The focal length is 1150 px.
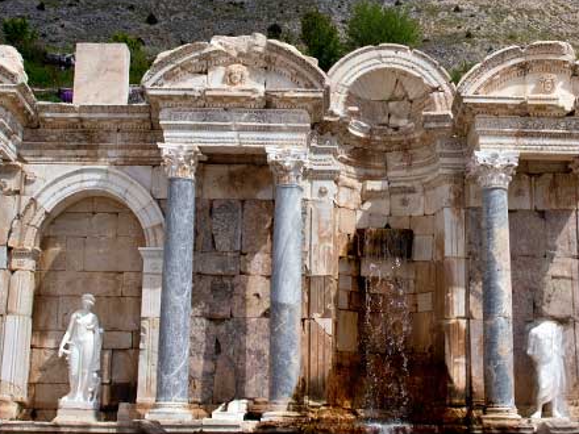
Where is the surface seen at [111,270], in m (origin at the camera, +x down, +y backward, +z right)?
(0.87, -19.12, -2.88)

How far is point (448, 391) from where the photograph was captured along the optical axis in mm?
17722

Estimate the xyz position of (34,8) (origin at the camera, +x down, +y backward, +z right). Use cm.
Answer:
(-1337, -7521, -1617)

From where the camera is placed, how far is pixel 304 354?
57.9 feet

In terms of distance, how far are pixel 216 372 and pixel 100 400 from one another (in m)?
1.95

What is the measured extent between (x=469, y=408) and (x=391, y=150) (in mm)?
4532

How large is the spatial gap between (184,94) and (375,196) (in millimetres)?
3783

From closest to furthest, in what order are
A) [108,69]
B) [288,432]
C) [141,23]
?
[288,432]
[108,69]
[141,23]

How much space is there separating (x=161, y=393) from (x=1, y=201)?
425 cm

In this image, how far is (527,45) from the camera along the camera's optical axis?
17.4 metres

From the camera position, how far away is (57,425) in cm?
1634

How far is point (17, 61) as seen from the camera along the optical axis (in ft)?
60.6

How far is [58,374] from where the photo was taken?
18.6m

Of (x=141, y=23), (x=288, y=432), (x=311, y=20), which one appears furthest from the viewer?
(x=141, y=23)

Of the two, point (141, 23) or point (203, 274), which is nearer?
point (203, 274)

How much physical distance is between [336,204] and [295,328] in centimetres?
257

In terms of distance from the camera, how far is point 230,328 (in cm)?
1822

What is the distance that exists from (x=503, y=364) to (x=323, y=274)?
10.5 feet

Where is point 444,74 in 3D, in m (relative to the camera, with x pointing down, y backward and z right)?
(-2.37, -18.92, 2.58)

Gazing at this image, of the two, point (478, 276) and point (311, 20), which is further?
point (311, 20)

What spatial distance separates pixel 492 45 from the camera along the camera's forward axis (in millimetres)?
67123

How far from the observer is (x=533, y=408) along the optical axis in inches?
681
